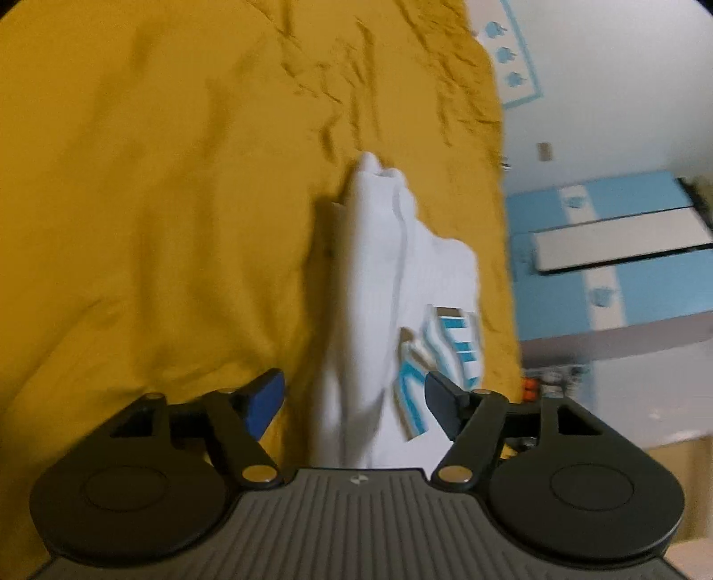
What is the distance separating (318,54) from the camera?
214 mm

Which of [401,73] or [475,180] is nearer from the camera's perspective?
[401,73]

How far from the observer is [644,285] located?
1.477 m

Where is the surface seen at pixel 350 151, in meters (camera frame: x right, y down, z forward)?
(-0.006, -0.105, 0.225)

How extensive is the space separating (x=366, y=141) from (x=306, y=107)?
8.2 cm

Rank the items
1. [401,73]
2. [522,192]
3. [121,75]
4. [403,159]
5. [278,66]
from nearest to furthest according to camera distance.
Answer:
[121,75] < [278,66] < [403,159] < [401,73] < [522,192]

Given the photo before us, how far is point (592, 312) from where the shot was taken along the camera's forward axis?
165.1cm

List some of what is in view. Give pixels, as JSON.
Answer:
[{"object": "white shirt", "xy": [379, 277]}, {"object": "yellow bedspread", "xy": [156, 201]}]

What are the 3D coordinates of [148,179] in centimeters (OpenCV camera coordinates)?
(-7.1, -4.1, 9.2)

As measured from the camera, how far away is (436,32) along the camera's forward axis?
0.966 meters

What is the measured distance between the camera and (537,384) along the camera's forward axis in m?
1.984

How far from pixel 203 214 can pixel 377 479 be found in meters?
0.103

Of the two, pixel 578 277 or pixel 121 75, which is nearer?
pixel 121 75

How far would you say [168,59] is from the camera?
0.095 m

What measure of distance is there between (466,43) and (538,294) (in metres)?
1.512

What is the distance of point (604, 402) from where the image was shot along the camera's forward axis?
1.742 m

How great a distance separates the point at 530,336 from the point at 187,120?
2.063 meters

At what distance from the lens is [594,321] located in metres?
1.628
